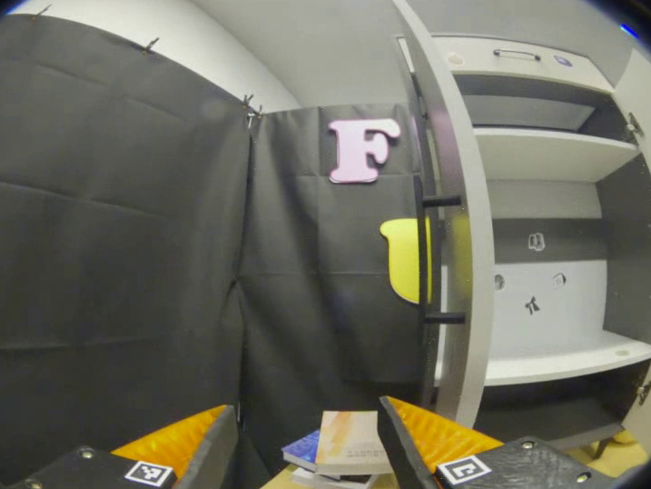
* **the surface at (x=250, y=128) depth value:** 1196 mm
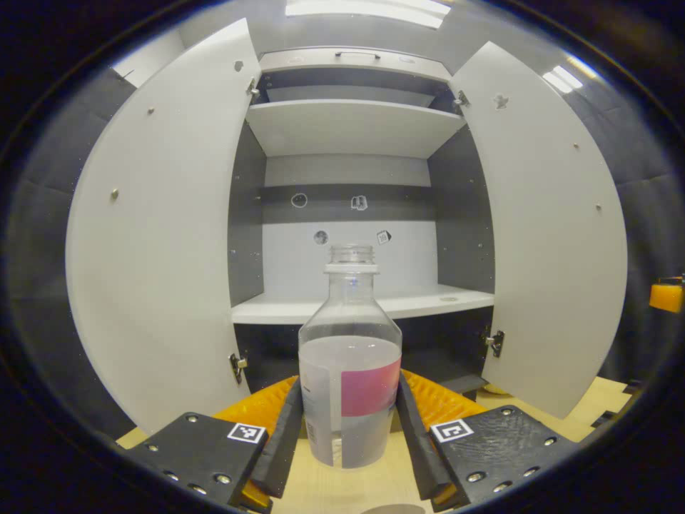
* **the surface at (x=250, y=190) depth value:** 457 mm
